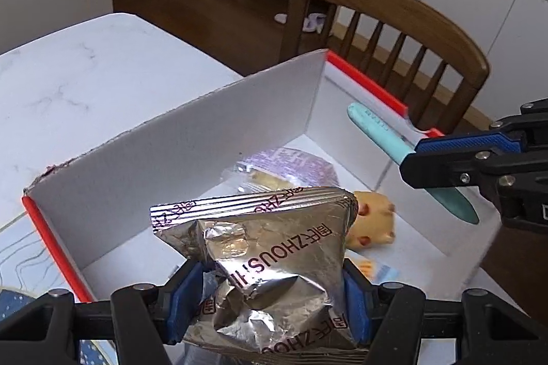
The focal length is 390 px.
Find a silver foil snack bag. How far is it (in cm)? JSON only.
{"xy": [267, 260], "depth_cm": 12.9}
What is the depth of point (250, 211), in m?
0.15
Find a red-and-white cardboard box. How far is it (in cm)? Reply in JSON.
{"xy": [179, 141], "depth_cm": 28.0}
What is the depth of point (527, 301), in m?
1.16
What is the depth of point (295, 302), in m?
0.12
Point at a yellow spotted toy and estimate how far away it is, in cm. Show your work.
Pixel: (375, 229)
Opposite edges: (370, 246), (372, 191)
Apparent size = √((372 − 370)² + (246 − 191)²) = 55 px
Actual size ≈ 4.5 cm
Depth = focal length × actual size ÷ apparent size = 390 × 4.5 ÷ 55 = 31.9 cm
